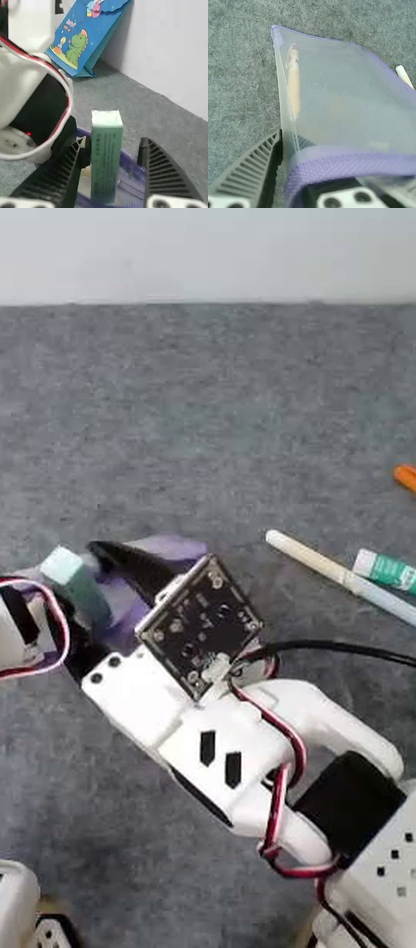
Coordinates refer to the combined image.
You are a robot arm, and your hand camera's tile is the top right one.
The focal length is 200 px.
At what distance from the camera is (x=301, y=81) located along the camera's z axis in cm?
21.7

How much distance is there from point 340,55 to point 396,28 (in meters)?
0.116

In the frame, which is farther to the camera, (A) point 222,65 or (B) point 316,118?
(A) point 222,65

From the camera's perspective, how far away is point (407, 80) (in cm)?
31.7

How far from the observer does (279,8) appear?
0.256 m

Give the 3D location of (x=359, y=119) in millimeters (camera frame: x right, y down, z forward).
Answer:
(49, 15, 206)

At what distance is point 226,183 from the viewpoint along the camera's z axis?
0.081 metres

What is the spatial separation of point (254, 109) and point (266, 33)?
101mm

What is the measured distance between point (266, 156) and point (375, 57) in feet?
0.829

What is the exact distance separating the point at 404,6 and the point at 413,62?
0.088 metres

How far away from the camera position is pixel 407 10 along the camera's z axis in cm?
31.9

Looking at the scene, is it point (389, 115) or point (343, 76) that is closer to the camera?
point (389, 115)

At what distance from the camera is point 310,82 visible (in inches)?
8.75

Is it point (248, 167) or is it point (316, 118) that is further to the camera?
point (316, 118)

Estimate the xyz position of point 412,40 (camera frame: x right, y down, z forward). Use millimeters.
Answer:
(159, -102, 325)

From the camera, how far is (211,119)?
23.6 cm

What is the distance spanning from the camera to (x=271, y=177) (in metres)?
0.094
